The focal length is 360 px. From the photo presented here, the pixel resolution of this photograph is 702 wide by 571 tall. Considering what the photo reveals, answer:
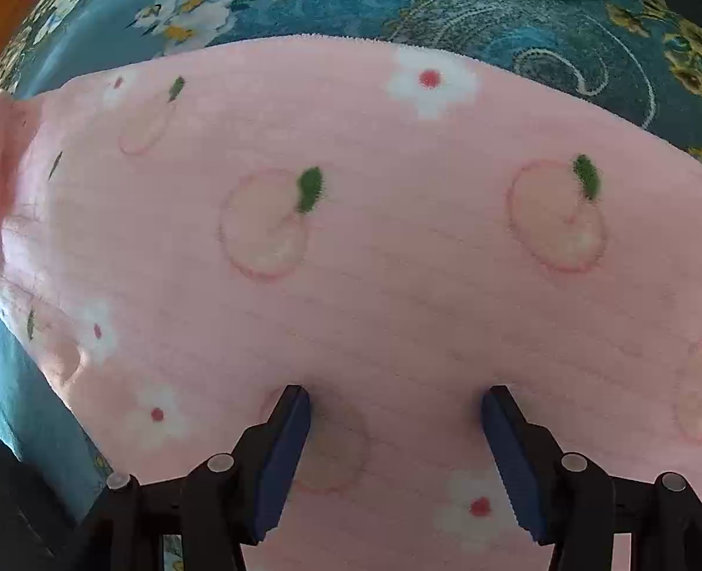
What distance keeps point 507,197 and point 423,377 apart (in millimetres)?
68

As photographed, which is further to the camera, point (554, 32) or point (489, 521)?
point (554, 32)

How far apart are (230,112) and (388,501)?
17.5cm

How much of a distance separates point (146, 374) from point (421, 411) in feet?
0.402

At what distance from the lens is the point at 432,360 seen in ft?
0.379

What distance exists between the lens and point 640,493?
53mm

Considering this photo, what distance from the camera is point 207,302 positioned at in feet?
0.455

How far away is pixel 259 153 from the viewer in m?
0.141

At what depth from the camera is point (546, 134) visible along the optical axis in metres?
0.113

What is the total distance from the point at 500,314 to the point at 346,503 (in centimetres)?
8.9

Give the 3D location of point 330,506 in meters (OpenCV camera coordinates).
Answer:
(-0.010, 0.083, 0.118)

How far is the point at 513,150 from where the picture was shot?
116 mm

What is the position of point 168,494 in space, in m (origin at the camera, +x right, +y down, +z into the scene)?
(-0.047, 0.050, 0.070)

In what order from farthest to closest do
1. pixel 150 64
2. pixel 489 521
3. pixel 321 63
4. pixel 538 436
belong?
pixel 150 64 → pixel 321 63 → pixel 489 521 → pixel 538 436

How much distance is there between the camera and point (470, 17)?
0.150m

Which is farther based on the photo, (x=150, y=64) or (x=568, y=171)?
(x=150, y=64)

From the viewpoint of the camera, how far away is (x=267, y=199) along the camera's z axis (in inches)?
5.38

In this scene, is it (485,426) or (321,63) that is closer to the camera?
(485,426)

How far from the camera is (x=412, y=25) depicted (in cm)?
15.8

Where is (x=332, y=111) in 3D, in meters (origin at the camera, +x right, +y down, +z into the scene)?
(-0.009, -0.070, 0.134)

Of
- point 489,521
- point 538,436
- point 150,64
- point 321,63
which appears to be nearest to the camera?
point 538,436

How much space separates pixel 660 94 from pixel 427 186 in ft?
0.496

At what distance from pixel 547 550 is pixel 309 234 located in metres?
0.151
